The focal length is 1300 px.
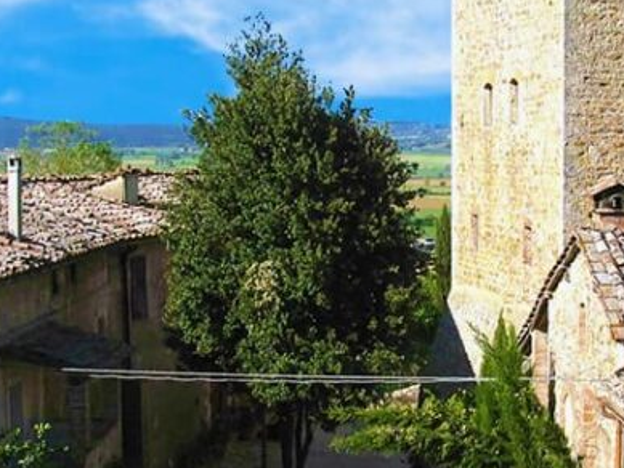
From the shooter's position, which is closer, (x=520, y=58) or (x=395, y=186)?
(x=395, y=186)

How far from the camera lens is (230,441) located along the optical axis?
28262 mm

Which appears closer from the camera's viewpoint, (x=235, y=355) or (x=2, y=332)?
(x=2, y=332)

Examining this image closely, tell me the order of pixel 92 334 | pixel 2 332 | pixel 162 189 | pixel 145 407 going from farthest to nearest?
pixel 162 189, pixel 145 407, pixel 92 334, pixel 2 332

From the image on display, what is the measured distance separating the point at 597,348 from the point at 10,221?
8.73m

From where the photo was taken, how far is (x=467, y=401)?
20846 millimetres

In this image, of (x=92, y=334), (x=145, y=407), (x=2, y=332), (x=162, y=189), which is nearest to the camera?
(x=2, y=332)

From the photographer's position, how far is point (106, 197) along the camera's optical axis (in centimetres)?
2768

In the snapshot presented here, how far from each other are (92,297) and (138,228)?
313 centimetres

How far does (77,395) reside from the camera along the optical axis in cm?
1834

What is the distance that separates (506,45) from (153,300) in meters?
8.64

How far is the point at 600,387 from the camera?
13.7 meters

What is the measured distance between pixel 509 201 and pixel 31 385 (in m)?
12.0

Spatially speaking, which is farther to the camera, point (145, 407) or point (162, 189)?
point (162, 189)

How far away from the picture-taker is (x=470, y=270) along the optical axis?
28.9 metres

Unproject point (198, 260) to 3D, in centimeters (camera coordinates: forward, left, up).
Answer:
(2055, 174, -40)

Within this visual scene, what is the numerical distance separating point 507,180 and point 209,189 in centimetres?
795

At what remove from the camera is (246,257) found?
2029 centimetres

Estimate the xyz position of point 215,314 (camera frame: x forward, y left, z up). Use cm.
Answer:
(2058, 147, -125)

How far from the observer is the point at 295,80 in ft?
68.3

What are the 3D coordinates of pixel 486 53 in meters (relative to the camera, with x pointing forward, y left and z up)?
(27.14, -3.70, 3.82)

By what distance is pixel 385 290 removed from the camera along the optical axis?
20.7m

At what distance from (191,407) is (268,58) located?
8.47 metres
